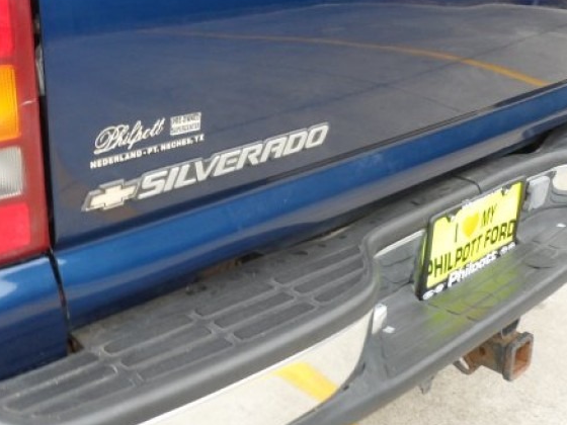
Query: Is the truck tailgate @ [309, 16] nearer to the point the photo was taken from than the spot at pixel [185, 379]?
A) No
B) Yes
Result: A) No
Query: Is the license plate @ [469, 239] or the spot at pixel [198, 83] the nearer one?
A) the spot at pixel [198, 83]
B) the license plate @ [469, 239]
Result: A) the spot at pixel [198, 83]
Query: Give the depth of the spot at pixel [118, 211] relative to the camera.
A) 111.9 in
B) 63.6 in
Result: B) 63.6 in
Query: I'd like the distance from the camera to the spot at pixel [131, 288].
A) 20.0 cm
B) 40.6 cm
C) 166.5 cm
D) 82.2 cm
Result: C) 166.5 cm
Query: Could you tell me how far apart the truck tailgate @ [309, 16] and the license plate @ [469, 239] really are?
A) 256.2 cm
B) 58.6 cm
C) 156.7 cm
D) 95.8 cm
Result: B) 58.6 cm
